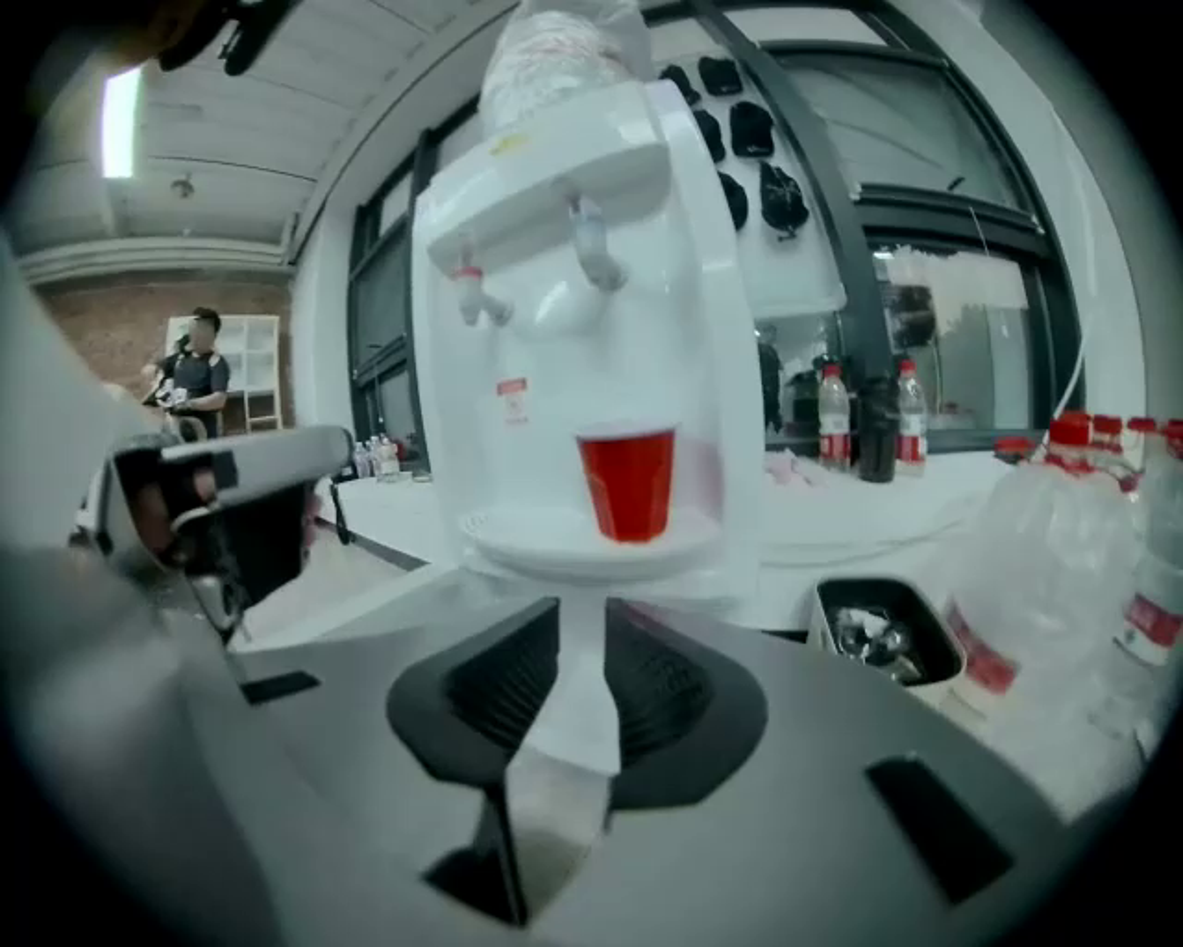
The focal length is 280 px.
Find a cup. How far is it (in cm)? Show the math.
Pixel: (629, 483)
Edges: (590, 492), (671, 485)
Apparent span = sqrt((671 - 590)**2 + (492 - 485)**2) = 81 px
True span ~ 5.0 cm
Depth = focal length * true span / apparent span = 280 * 5.0 / 81 = 17.3 cm
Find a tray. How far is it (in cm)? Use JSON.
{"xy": [525, 546], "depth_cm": 19.7}
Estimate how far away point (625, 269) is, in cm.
19.0
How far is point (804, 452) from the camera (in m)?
0.613
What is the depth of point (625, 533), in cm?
17.5
